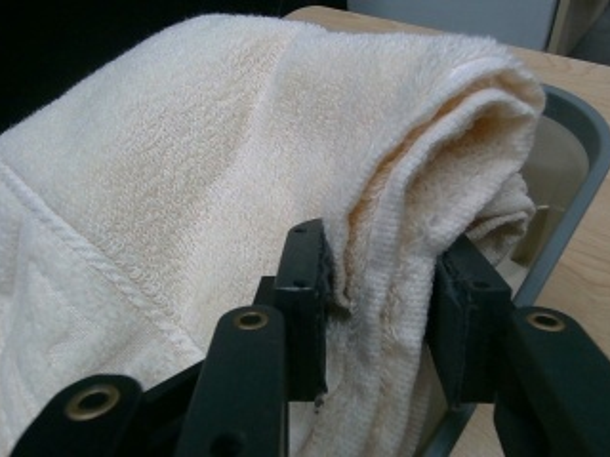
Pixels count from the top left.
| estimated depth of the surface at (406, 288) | 0.07 m |
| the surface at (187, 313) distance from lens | 0.09 m |
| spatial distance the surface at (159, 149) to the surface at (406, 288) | 0.07 m |
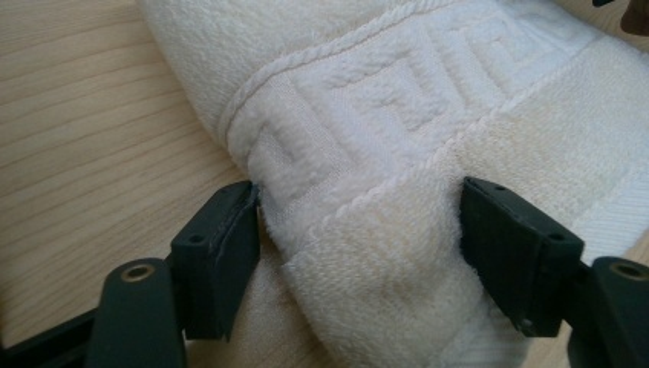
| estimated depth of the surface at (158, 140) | 0.12 m |
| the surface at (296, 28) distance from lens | 0.09 m |
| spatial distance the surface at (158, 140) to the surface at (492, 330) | 0.12 m |
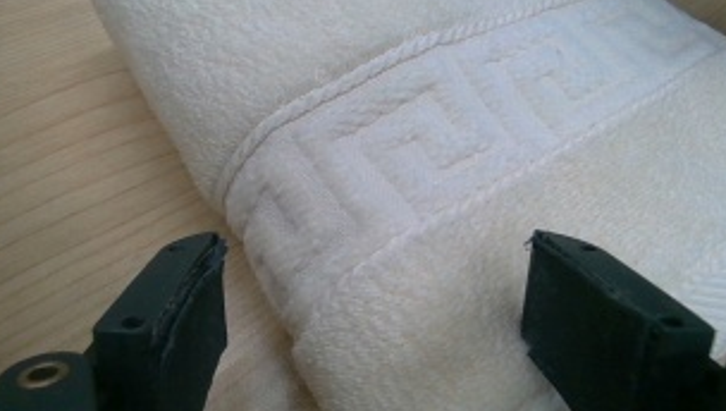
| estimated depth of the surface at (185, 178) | 0.16 m |
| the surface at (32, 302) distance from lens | 0.13 m |
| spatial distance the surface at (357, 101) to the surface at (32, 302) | 0.10 m |
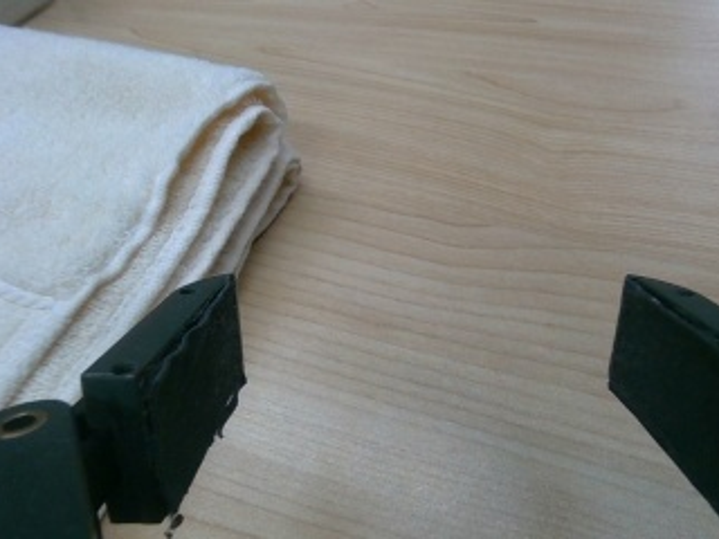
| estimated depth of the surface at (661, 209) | 0.17 m |
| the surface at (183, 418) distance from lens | 0.07 m |
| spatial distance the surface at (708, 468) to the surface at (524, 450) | 0.06 m |
